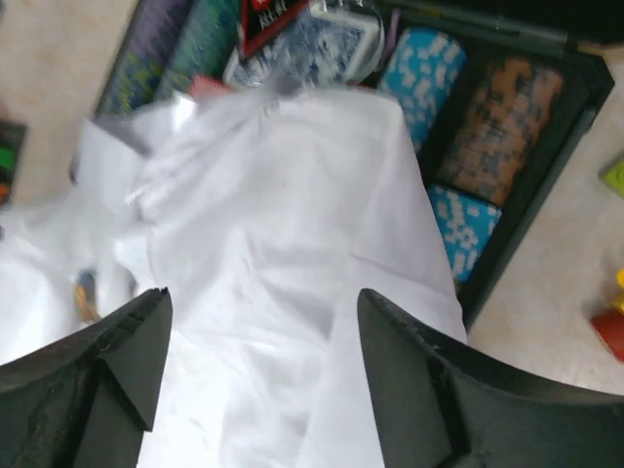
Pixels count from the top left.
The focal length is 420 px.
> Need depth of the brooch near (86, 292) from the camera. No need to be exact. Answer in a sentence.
Measured from the camera, the brooch near (86, 292) is 34 cm away.
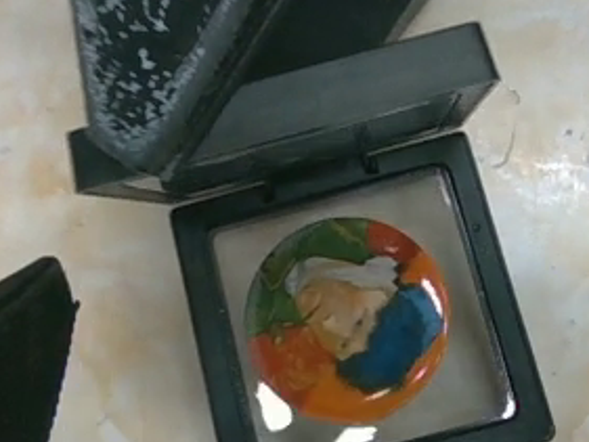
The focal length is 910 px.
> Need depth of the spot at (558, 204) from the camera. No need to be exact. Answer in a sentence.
Measured from the camera, the spot at (558, 204) is 21 cm away.
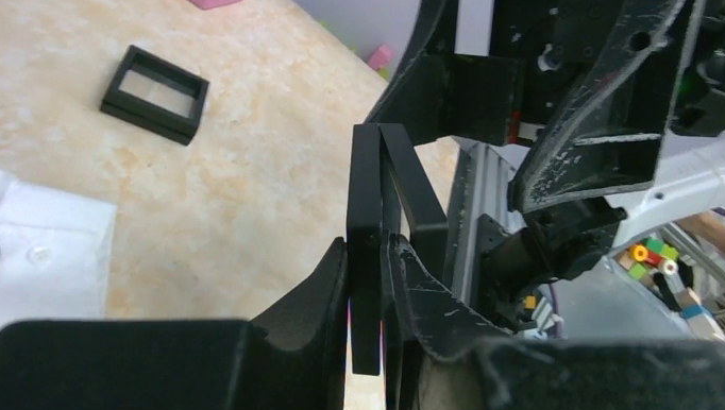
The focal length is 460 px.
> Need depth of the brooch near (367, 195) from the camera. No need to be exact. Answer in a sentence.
Measured from the camera, the brooch near (367, 195) is 14 cm away.
